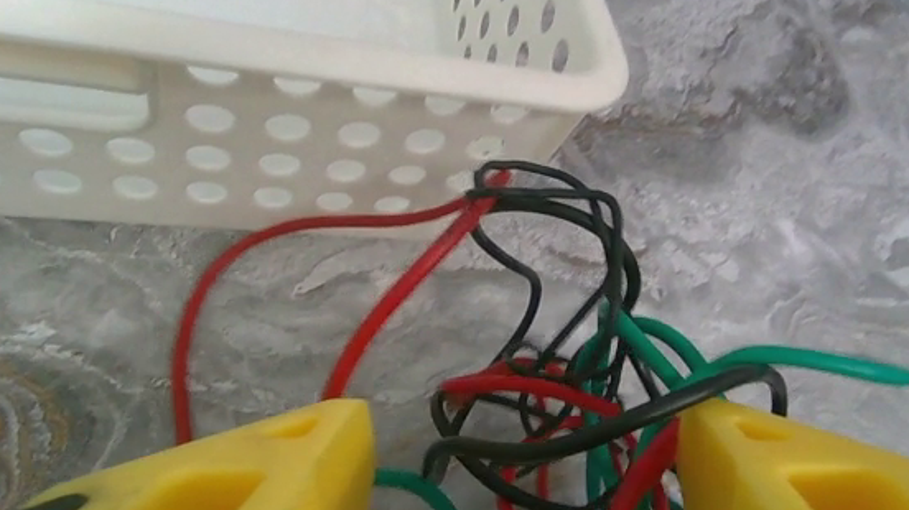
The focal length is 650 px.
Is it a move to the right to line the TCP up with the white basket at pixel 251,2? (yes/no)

no

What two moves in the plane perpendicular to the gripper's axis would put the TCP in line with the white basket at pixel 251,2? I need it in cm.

left: 9.1cm; up: 3.6cm

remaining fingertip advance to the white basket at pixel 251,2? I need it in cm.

15.3cm

